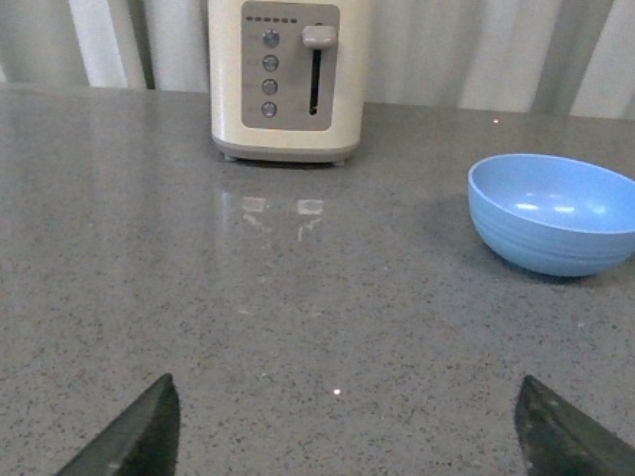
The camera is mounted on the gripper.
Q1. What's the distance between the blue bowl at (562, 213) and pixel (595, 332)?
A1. 144 mm

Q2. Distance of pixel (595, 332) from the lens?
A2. 369 mm

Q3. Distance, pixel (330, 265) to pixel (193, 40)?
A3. 474 mm

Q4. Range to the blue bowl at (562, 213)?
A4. 485 mm

